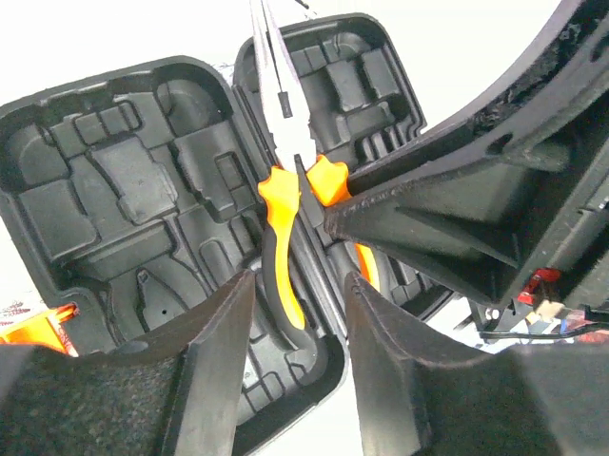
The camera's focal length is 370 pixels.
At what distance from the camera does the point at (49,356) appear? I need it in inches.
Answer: 1.5in.
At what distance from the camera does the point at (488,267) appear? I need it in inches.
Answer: 5.9in.
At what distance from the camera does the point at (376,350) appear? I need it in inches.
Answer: 3.5in.
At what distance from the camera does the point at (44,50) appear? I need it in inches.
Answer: 8.7in.
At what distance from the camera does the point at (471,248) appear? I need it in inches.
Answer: 5.8in.
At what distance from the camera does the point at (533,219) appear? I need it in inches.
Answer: 4.9in.
